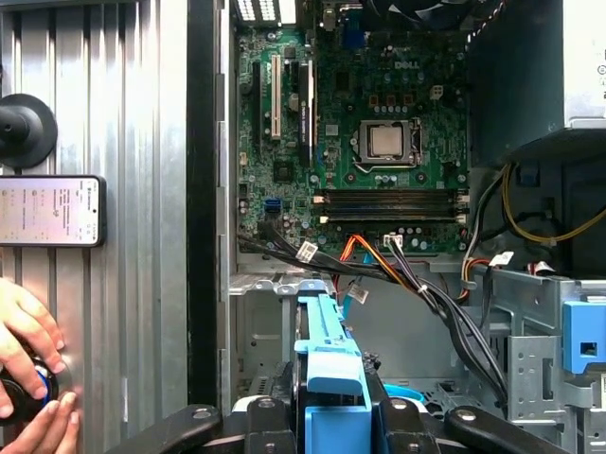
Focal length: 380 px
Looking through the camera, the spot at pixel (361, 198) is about 390 millimetres away.
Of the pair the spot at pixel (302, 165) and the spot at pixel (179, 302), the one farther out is the spot at pixel (179, 302).
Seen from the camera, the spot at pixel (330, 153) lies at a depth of 399 millimetres.
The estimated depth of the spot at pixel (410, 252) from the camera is 396 millimetres.
